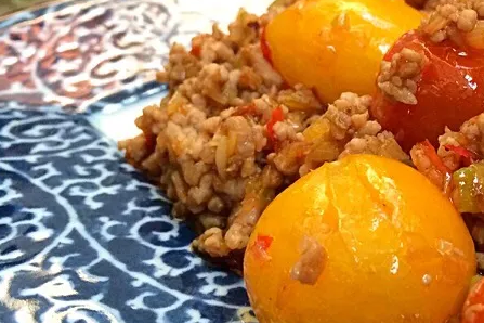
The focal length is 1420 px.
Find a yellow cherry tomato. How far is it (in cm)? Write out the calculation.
Position in the image: (357, 266)
Edge pixels: (258, 318), (457, 214)
Size in pixels = √((457 - 258)² + (318 - 214)²) = 225 px
Actual size ≈ 3.0 cm
Depth = focal length · actual size / size in pixels = 1420 · 3.0 / 225 = 18.9 cm
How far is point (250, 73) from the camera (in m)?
0.225
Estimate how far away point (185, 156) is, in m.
0.214
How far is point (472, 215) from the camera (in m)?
0.197
